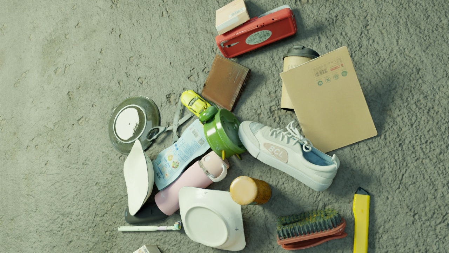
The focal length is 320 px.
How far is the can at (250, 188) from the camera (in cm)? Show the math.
Opposite edges: (229, 190), (271, 190)
Actual size parallel to the image plane ≈ 9.1 cm
Size in pixels = 271 - 229 = 42 px
Distance = focal length * actual size / size in pixels = 320 * 9.1 / 42 = 69.3 cm
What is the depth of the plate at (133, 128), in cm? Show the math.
Opposite edges: (128, 97), (128, 154)
Actual size parallel to the image plane ≈ 16.4 cm
Size in pixels = 154 - 97 = 57 px
Distance = focal length * actual size / size in pixels = 320 * 16.4 / 57 = 92.1 cm
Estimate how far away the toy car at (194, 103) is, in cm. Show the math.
Opposite edges: (182, 93), (204, 110)
Actual size parallel to the image plane ≈ 7.4 cm
Size in pixels = sqrt((204 - 182)^2 + (110 - 93)^2) = 28 px
Distance = focal length * actual size / size in pixels = 320 * 7.4 / 28 = 84.6 cm
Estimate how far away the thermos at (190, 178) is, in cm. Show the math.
Opposite edges: (157, 207), (226, 159)
Actual size parallel to the image plane ≈ 20.6 cm
Size in pixels = sqrt((226 - 157)^2 + (207 - 159)^2) = 84 px
Distance = focal length * actual size / size in pixels = 320 * 20.6 / 84 = 78.5 cm
